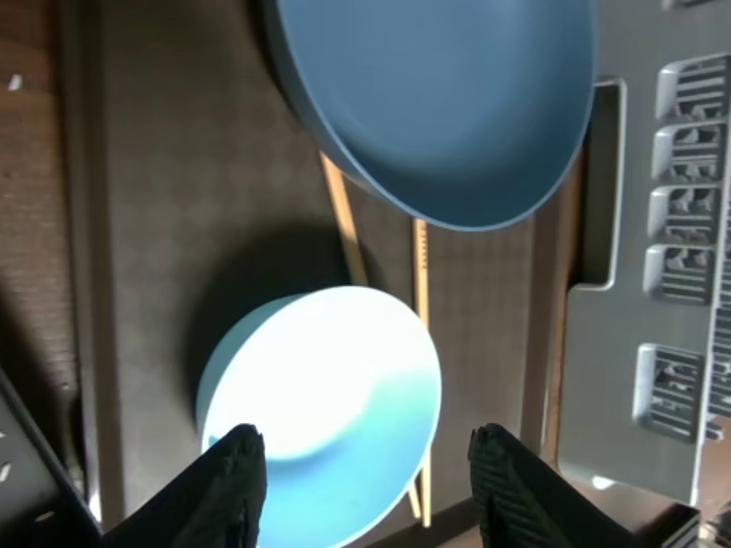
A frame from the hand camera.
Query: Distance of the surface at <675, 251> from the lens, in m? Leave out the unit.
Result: 0.332
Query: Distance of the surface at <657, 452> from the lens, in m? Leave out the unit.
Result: 0.348
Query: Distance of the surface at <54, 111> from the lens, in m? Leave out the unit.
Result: 0.181
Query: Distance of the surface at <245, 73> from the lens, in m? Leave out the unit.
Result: 0.219
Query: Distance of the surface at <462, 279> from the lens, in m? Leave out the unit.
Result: 0.316
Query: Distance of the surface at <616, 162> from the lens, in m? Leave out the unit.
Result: 0.352
